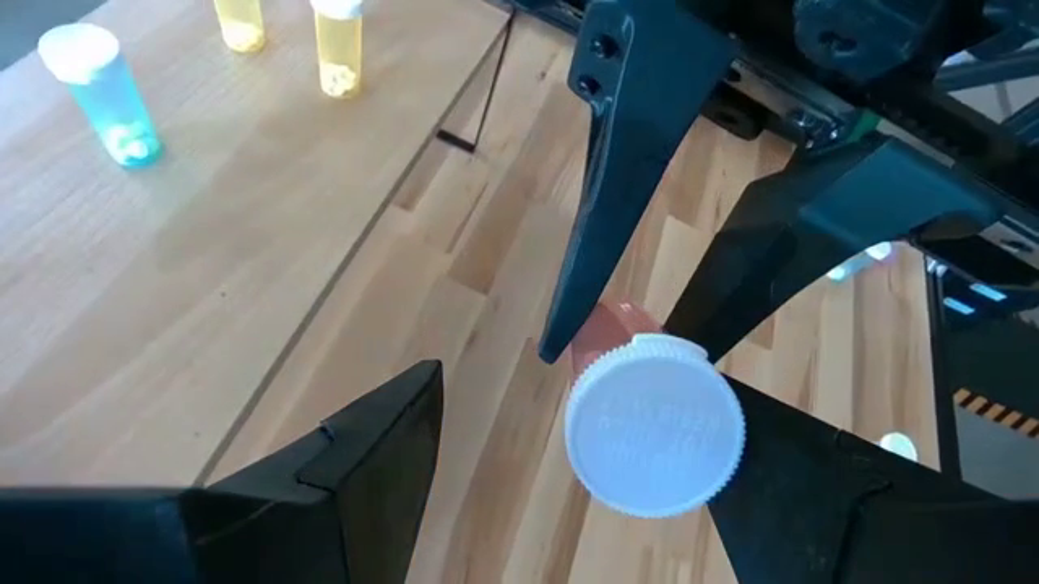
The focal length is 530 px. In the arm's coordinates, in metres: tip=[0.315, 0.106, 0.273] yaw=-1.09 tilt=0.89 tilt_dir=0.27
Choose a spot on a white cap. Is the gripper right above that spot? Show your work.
White cap: at (655, 414)
Going straight down, the gripper lands at: (470, 492)
Offset right in the image ≈ 0.000 m
Offset up in the image ≈ -0.016 m (measured in the arm's xy plane; from this camera angle, the point appears above the landing spot)
Image right, in the arm's axes = (cos(yaw), sin(yaw)) = (cos(-1.09), sin(-1.09)) = (0.462, -0.887)
Image up, in the arm's axes = (-sin(yaw), cos(yaw)) = (0.887, 0.462)
Move = offset right × image right + offset up × image up = 0.000 × (0.462, -0.887) + (-0.016) × (0.887, 0.462) = (-0.014, -0.007) m
New position = tip + move = (0.315, 0.106) + (-0.014, -0.007) = (0.301, 0.099) m
Length of the move = √((-0.014)² + (-0.007)²) = 0.016 m
Lined up (within 0.02 m)? 0.016 < 0.02, so yes
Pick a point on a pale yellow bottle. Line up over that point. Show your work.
Pale yellow bottle: at (336, 73)
Going straight down, the gripper lands at: (470, 492)
Offset right in the image ≈ -0.089 m
Offset up in the image ≈ 0.217 m
Image right, in the arm's axes = (cos(yaw), sin(yaw)) = (cos(-1.09), sin(-1.09)) = (0.462, -0.887)
Image up, in the arm's axes = (-sin(yaw), cos(yaw)) = (0.887, 0.462)
Move = offset right × image right + offset up × image up = -0.089 × (0.462, -0.887) + 0.217 × (0.887, 0.462) = (0.151, 0.179) m
New position = tip + move = (0.315, 0.106) + (0.151, 0.179) = (0.466, 0.285) m
Length of the move = √(0.151² + 0.179²) = 0.234 m
Lined up already (within 0.02 m)? 0.234 ≥ 0.02, so no
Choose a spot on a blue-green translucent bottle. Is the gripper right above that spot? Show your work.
Blue-green translucent bottle: at (85, 62)
Going straight down, the gripper lands at: (470, 492)
Offset right in the image ≈ -0.170 m
Offset up in the image ≈ 0.145 m
Image right, in the arm's axes = (cos(yaw), sin(yaw)) = (cos(-1.09), sin(-1.09)) = (0.462, -0.887)
Image up, in the arm's axes = (-sin(yaw), cos(yaw)) = (0.887, 0.462)
Move = offset right × image right + offset up × image up = -0.170 × (0.462, -0.887) + 0.145 × (0.887, 0.462) = (0.050, 0.218) m
New position = tip + move = (0.315, 0.106) + (0.050, 0.218) = (0.365, 0.324) m
Length of the move = √(0.050² + 0.218²) = 0.224 m
Lined up (within 0.02 m)? 0.224 ≥ 0.02, so no
